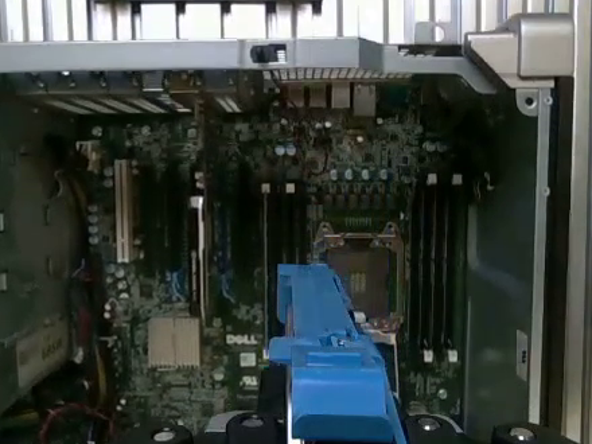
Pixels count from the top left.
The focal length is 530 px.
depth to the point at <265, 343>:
0.451 m
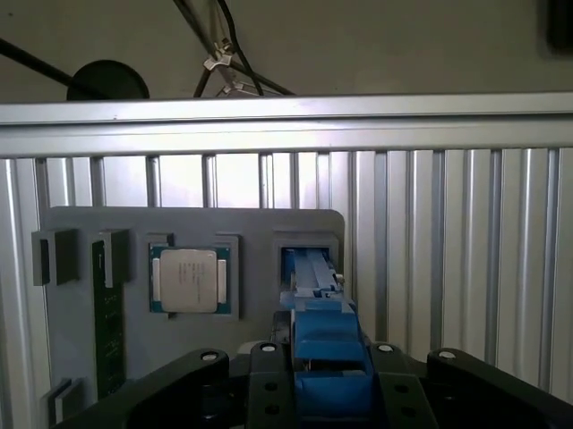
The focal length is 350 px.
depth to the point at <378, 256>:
0.248 m
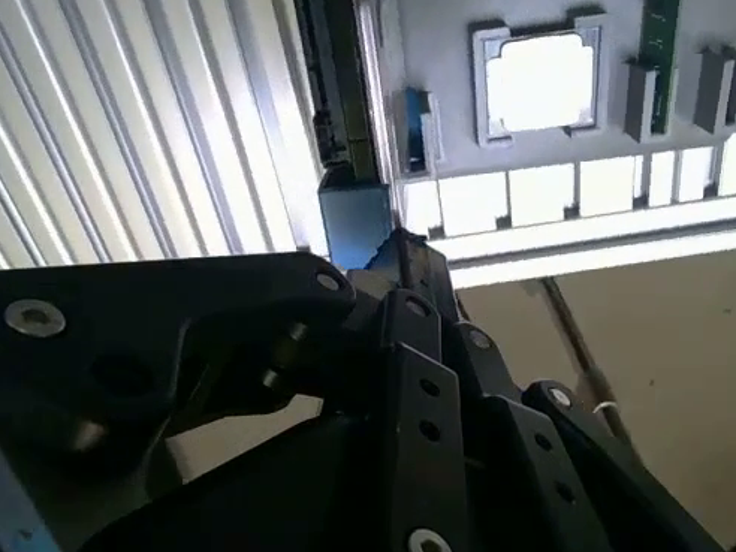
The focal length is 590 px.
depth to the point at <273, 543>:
0.063 m
